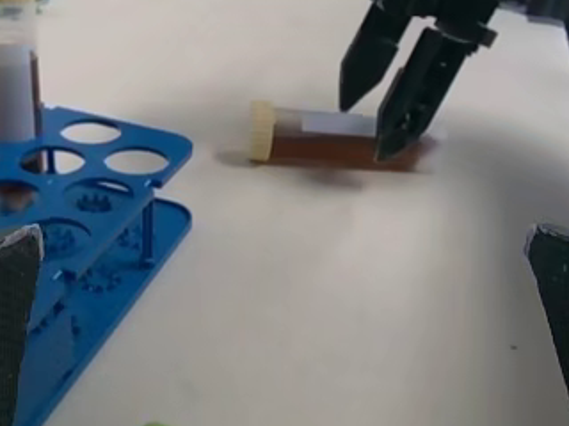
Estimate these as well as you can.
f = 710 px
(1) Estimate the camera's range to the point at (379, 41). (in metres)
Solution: Around 0.377 metres.
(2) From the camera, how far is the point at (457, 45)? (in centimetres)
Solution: I'd estimate 35.9 centimetres.
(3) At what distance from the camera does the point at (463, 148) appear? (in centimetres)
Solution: The camera is 45.3 centimetres from the point at (463, 148).
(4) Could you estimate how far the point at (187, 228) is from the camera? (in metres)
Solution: Roughly 0.327 metres.
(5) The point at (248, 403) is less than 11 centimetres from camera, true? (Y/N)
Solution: N
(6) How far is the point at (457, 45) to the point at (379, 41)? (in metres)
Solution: Around 0.041 metres.
